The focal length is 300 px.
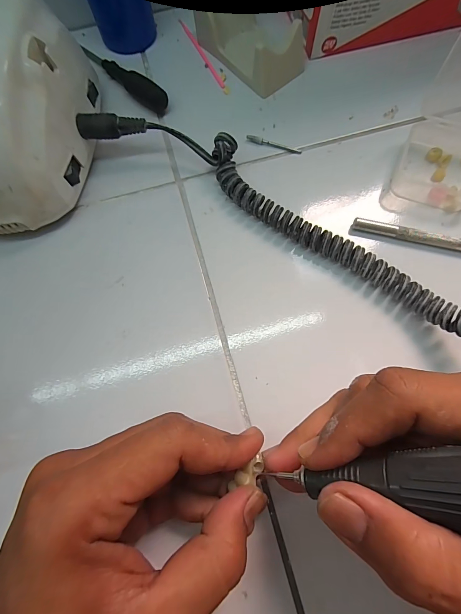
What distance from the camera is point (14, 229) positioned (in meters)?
0.207

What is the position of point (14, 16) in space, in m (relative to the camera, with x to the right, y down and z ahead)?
(-0.124, -0.167, 0.174)

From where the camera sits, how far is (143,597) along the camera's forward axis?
111mm

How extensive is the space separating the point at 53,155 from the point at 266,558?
26.8 centimetres

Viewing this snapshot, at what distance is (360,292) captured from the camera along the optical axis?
0.201 metres

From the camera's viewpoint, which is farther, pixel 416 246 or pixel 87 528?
pixel 416 246

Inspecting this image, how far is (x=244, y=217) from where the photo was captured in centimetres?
22.0

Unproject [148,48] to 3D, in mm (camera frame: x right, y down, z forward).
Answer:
(-74, -232, 271)

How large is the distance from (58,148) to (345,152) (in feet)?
0.669

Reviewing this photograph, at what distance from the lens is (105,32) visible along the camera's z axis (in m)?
0.258

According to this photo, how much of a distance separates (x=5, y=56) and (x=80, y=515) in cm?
23.3

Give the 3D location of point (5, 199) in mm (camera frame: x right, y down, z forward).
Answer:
(-138, -66, 186)

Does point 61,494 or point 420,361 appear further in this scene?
point 420,361

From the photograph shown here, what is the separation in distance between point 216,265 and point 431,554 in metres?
0.174

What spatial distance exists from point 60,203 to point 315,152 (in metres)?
0.191

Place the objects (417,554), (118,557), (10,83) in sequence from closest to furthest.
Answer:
(417,554) → (118,557) → (10,83)

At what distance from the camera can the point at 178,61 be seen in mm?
265

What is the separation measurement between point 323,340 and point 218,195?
0.429ft

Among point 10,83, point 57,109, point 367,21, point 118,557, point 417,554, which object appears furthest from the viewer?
point 367,21

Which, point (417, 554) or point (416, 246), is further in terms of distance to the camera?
point (416, 246)

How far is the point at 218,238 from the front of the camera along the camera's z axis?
0.217 metres

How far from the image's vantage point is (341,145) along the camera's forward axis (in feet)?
0.767

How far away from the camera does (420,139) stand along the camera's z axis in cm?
22.2
